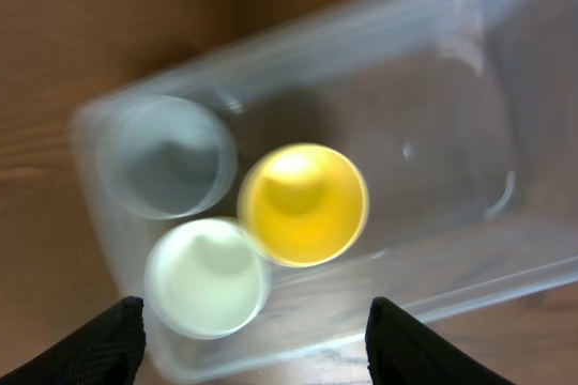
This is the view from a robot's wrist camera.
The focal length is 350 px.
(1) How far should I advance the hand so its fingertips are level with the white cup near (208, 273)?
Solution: Approximately 11.3 centimetres.
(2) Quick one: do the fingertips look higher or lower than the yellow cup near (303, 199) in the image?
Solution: The fingertips are lower in the image.
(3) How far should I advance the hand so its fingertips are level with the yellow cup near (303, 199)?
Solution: 13.9 centimetres along the approach axis.
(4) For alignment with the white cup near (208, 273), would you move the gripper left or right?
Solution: Left, as far as I can tell.
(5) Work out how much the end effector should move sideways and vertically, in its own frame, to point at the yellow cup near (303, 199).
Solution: The gripper should go 3.5 centimetres right and 3.5 centimetres down.
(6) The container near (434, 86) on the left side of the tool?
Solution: no
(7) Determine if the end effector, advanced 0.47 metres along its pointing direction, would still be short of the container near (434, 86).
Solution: no
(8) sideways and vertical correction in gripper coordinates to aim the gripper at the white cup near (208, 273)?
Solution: Aligning the claw with the white cup near (208, 273) in gripper coordinates takes 2.9 centimetres left and 7.7 centimetres down.
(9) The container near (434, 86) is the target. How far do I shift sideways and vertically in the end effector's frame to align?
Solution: To center the container near (434, 86) on the tool axis, the gripper moves 15.3 centimetres right and 2.5 centimetres up.
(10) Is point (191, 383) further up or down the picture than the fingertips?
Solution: Point (191, 383) is further down in the picture.
